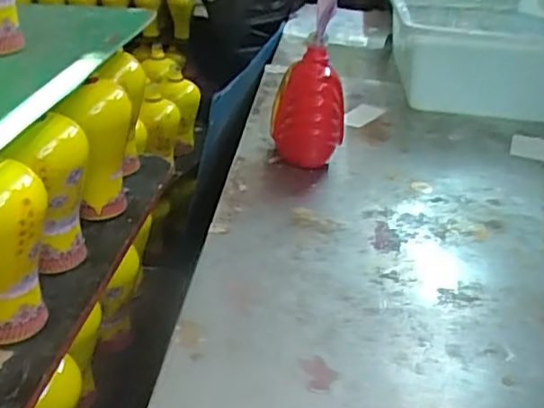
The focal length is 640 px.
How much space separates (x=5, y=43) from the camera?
664mm

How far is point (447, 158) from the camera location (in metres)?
0.889

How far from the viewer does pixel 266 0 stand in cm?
121.8

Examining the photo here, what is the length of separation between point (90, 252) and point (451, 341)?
45.0cm

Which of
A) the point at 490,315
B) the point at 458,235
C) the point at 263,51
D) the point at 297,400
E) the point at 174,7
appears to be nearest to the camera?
the point at 297,400

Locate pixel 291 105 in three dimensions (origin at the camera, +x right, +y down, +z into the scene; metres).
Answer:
(0.025, -0.125, 0.815)

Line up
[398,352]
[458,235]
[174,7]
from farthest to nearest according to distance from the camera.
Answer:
1. [174,7]
2. [458,235]
3. [398,352]

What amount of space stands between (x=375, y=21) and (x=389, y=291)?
826mm

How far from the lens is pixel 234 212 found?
0.716m

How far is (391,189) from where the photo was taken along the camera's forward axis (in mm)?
800

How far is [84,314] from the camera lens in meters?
0.664

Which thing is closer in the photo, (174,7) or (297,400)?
(297,400)

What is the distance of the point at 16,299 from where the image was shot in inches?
23.86

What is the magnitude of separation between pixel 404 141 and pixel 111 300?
477 mm

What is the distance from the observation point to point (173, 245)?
1.431 metres

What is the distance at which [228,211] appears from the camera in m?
0.715

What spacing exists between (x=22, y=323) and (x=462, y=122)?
2.348 feet

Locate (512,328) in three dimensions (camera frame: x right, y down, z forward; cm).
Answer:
(22.0, 11.4, 58.0)

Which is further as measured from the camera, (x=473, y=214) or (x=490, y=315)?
(x=473, y=214)

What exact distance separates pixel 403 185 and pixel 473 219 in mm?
103

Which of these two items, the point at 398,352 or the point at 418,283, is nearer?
the point at 398,352

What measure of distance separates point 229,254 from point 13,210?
21.2 cm

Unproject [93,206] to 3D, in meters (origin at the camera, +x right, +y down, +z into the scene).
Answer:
(-0.225, 0.003, 0.810)
